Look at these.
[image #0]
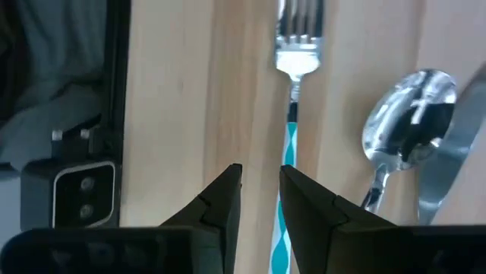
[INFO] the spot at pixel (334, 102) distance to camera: 5.8 in
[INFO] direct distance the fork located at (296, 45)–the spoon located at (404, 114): 2.8 in
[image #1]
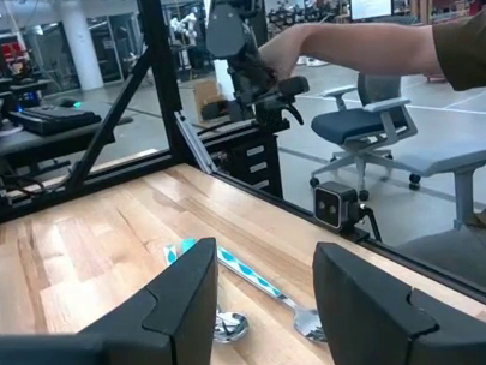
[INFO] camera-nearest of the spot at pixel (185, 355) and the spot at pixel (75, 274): the spot at pixel (185, 355)
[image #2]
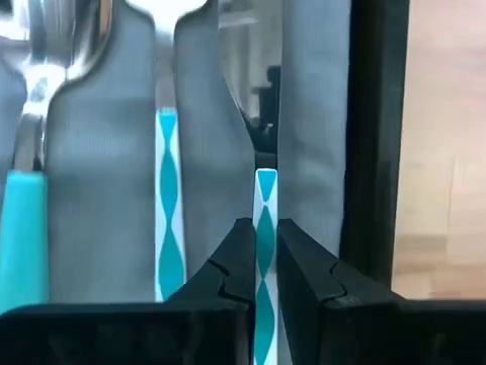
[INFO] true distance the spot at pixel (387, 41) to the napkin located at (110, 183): 4.0 in
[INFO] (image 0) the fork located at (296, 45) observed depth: 5.9 in
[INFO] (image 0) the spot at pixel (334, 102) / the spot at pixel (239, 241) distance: 4.4 in
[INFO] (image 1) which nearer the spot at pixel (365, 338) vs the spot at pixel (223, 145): the spot at pixel (365, 338)
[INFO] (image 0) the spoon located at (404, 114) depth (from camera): 5.0 in
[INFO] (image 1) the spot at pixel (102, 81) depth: 174.7 in
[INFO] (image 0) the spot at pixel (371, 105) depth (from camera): 5.7 in
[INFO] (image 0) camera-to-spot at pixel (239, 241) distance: 6.7 in
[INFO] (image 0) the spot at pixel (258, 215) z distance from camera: 6.5 in
